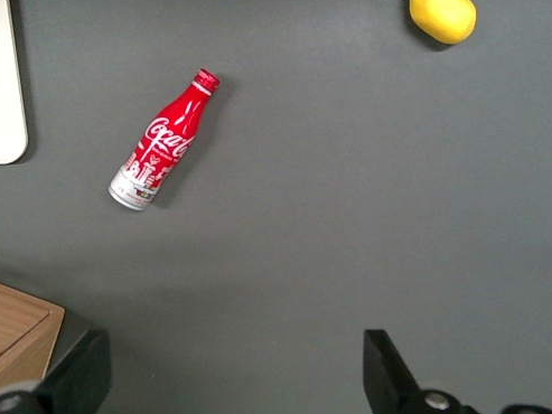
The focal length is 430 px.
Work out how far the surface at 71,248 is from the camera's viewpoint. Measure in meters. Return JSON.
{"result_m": 0.58}

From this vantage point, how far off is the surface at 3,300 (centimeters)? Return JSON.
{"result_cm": 55}

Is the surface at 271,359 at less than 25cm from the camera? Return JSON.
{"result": false}

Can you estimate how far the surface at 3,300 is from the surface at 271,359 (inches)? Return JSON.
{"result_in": 15}

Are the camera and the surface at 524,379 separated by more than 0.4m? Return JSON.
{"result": true}

